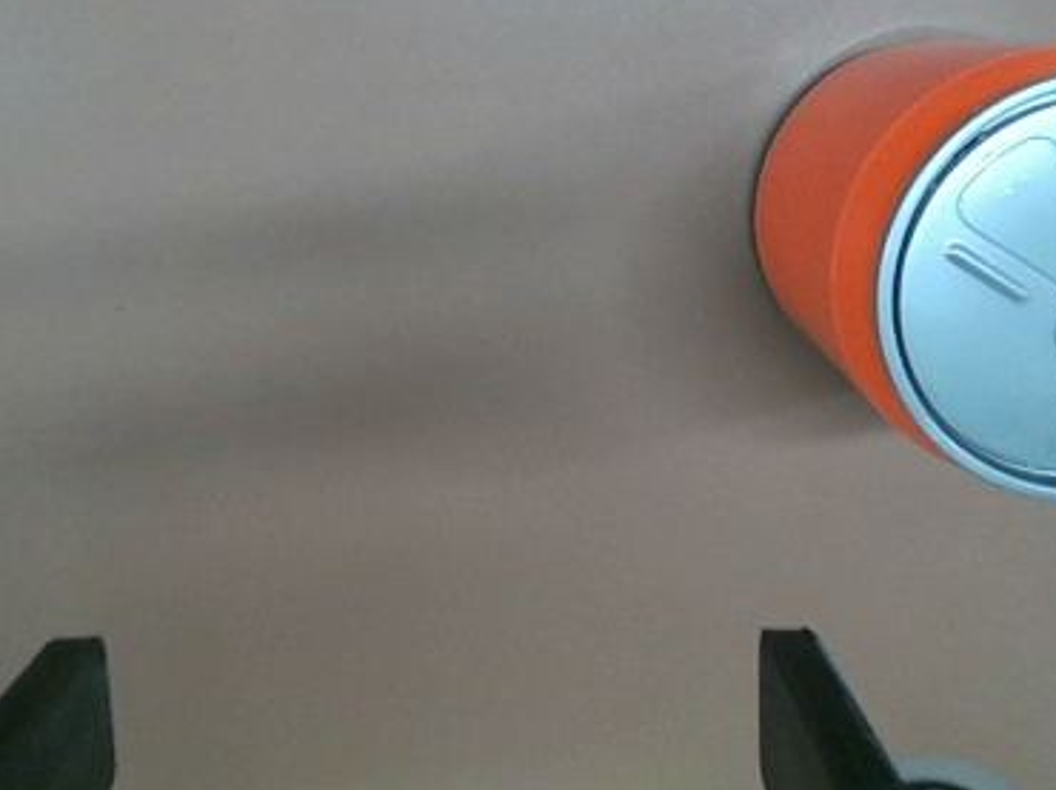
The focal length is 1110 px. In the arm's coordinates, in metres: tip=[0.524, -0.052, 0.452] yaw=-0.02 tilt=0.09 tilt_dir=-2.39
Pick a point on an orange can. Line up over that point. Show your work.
Orange can: at (1043, 295)
Spot straight below the gripper: (533, 210)
Gap right in the picture ≈ 0.197 m
Gap up in the picture ≈ -0.005 m
Picture right, in the arm's axes = (cos(yaw), sin(yaw)) = (cos(-0.02), sin(-0.02)) = (1.000, -0.020)
Picture up, in the arm's axes = (-sin(yaw), cos(yaw)) = (0.020, 1.000)
Move = gap right × picture right + gap up × picture up = 0.197 × (1.000, -0.020) + (-0.005) × (0.020, 1.000) = (0.197, -0.009) m
New position = tip + move = (0.524, -0.052) + (0.197, -0.009) = (0.721, -0.061) m
Distance to move = √(0.197² + (-0.009)²) = 0.197 m
Lined up to begin with (within 0.02 m)? 0.197 ≥ 0.02, so no
